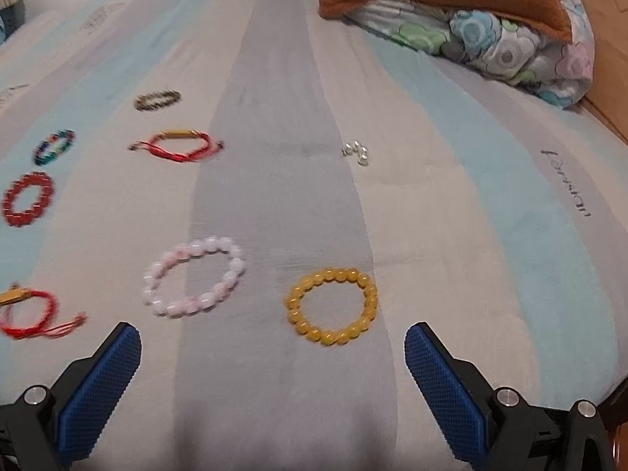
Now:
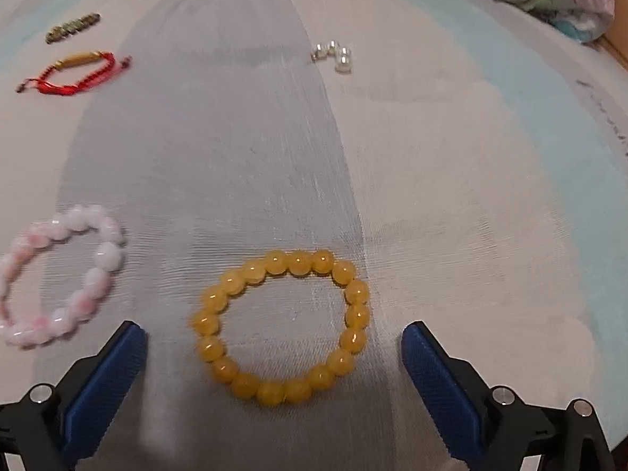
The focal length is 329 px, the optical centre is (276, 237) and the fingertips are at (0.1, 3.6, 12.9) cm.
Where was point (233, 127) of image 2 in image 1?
[300, 198]
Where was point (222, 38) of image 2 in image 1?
[284, 133]
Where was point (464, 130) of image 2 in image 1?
[439, 201]
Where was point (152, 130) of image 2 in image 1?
[250, 196]
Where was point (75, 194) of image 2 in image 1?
[204, 230]
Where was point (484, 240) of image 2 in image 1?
[447, 266]
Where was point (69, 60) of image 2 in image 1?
[171, 133]
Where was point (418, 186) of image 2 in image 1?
[407, 236]
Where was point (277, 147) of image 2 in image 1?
[326, 212]
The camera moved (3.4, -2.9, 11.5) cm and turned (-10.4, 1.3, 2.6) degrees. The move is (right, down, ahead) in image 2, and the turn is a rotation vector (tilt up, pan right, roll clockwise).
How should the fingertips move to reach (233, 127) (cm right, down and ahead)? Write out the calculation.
Match in image 1: (300, 198)
Lens distortion: small
Corrected for the turn = (300, 198) rotated by (10.4, -1.3, -2.6) degrees = (290, 135)
Shift in x = 290 − 233 = 57 px
Pixels from centre = 290 − 276 = 14 px
Depth = (focal length × move right − pixels from centre × move ahead) ÷ shift = (329 × 3.4 − 14 × 11.5) ÷ 57 = (1118.6 − 161) ÷ 57 = 957.6 ÷ 57 = 16.8 cm
Right of the camera ≈ -2.3 cm
Down from the camera ≈ -5.9 cm
Offset = (right, down, depth) − fingertips = (-2.3, -5.9, 16.8) − (0.1, 3.6, 12.9) = (-2.4, -9.5, 3.9) cm
Between the fingers? no
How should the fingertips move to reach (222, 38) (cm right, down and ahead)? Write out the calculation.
Match in image 1: (284, 133)
Lens distortion: too large to triangulate
Estimated depth ≈ 21.1 cm
Right of the camera ≈ -4.0 cm
Down from the camera ≈ -14.9 cm
Offset = (right, down, depth) − fingertips = (-4.0, -14.9, 21.1) − (0.1, 3.6, 12.9) = (-4.1, -18.5, 8.2) cm
Between the fingers? no
